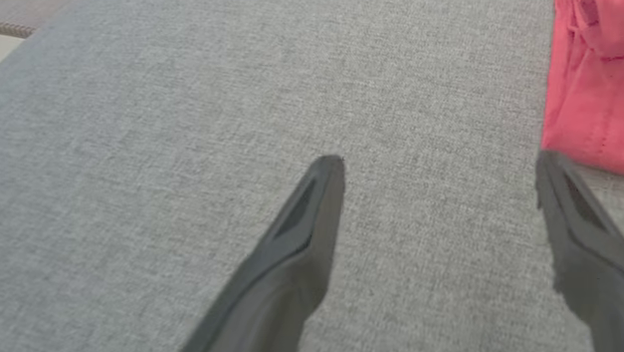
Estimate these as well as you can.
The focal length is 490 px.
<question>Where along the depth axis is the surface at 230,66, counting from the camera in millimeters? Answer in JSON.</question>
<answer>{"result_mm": 200}</answer>
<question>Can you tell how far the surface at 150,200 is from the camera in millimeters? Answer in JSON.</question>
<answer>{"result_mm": 171}</answer>
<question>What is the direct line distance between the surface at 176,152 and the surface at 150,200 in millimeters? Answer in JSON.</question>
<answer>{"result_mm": 19}</answer>
